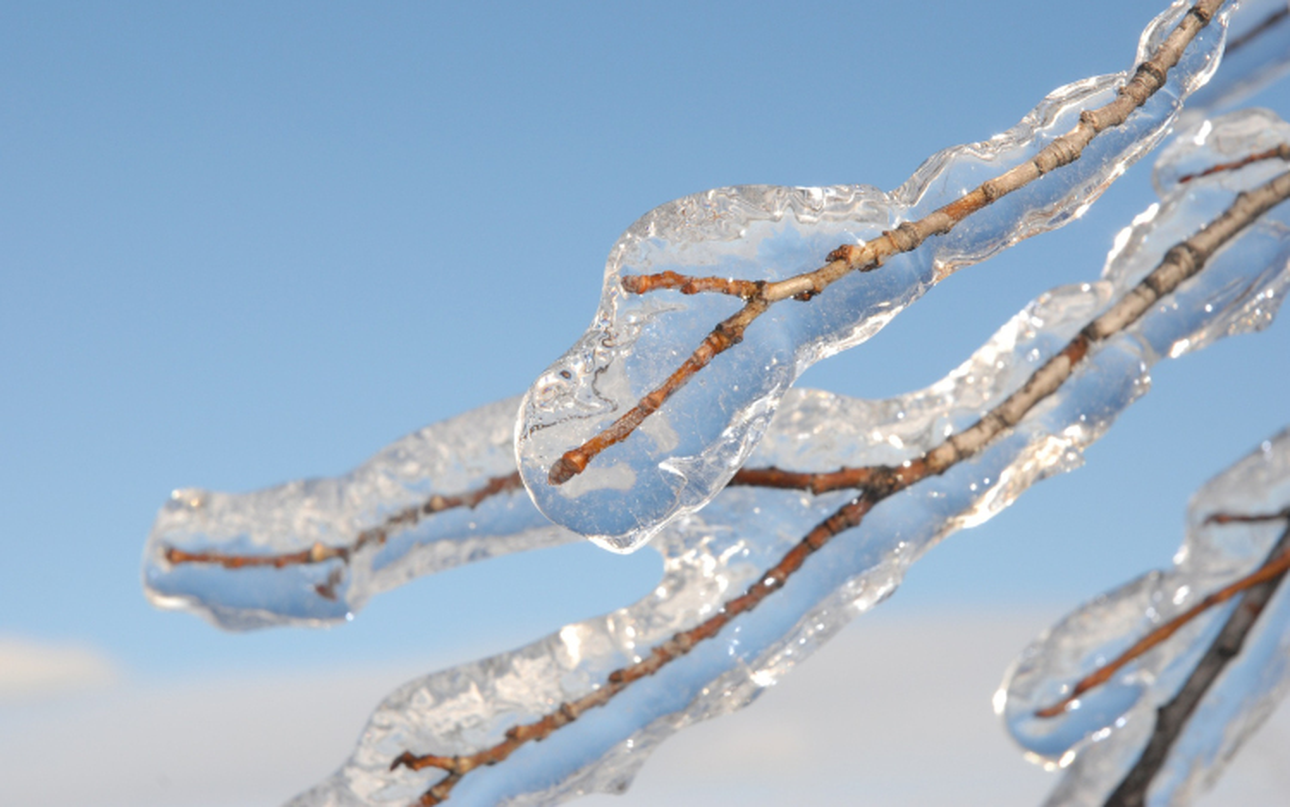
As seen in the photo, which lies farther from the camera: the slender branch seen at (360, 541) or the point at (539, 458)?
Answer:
slender branch seen at (360, 541)
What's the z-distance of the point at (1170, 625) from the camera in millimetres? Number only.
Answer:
293
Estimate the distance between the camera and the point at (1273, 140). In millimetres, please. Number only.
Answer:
316
